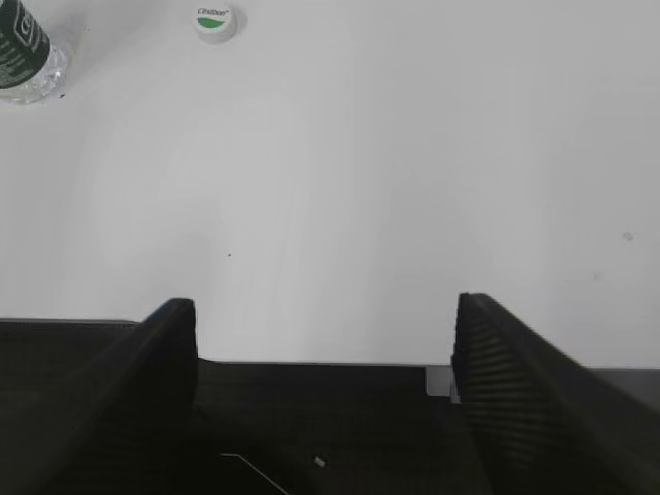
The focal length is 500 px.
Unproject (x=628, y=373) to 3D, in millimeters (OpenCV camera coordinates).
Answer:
(184, 90, 317)

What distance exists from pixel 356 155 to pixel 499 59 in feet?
0.435

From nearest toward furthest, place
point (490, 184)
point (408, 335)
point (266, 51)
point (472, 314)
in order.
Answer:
point (472, 314)
point (408, 335)
point (490, 184)
point (266, 51)

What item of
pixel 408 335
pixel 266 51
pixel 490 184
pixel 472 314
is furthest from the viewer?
pixel 266 51

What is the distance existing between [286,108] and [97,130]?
0.133 metres

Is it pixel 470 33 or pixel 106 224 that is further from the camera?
pixel 470 33

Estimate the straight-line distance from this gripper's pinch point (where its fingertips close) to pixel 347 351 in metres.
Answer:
0.195

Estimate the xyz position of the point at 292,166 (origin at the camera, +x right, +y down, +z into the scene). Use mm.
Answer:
(-28, -43, 350)

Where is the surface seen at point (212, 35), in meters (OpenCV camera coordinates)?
(-0.088, -0.142, 0.375)

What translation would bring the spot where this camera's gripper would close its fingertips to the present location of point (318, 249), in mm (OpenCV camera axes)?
(-8, -12, 209)

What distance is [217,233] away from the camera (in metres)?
0.334

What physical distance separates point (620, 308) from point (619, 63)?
0.184 meters

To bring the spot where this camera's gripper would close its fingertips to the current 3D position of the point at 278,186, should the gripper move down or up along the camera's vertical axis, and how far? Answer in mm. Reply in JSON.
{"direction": "up", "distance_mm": 55}

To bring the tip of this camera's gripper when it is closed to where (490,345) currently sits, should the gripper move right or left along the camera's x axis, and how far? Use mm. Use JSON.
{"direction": "right", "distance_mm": 32}

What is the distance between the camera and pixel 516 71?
0.374m

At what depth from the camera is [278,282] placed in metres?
0.323

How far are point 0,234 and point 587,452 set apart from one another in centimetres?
36.8

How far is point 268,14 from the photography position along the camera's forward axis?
1.281 ft

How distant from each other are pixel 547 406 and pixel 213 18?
0.369 metres

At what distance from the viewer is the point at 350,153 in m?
0.353

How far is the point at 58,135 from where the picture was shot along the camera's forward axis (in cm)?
35.8

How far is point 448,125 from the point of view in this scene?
0.360 meters

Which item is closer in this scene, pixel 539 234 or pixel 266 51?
pixel 539 234

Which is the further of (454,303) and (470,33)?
(470,33)

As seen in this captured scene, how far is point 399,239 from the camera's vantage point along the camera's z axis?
0.333 m

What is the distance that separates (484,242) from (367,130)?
0.367 feet

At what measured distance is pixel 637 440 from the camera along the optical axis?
0.065m
